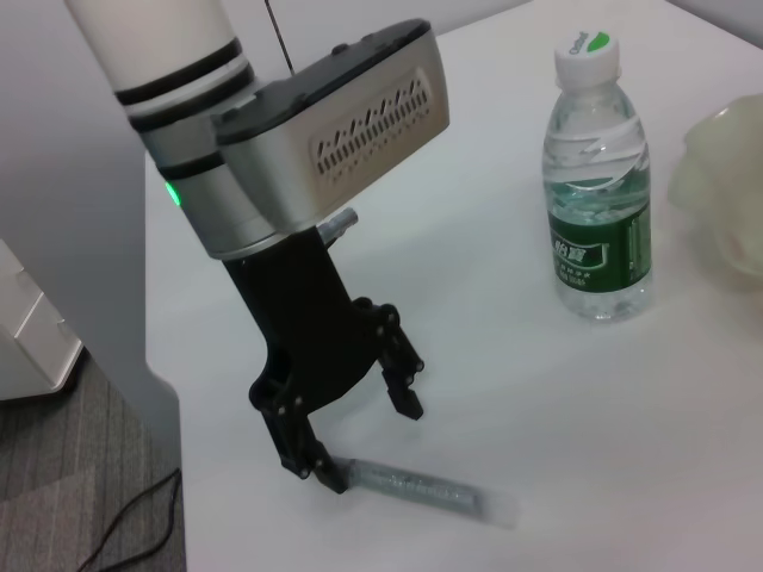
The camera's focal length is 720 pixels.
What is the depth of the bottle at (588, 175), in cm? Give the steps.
Actual size ~ 5.7 cm
Opposite edges: (544, 176), (649, 175)
Apparent size = sqrt((649 - 544)**2 + (176 - 175)**2) = 105 px
Depth = focal length * actual size / apparent size = 720 * 5.7 / 105 = 39.1 cm
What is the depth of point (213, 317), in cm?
57.5
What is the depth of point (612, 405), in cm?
42.2
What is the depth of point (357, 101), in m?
0.29
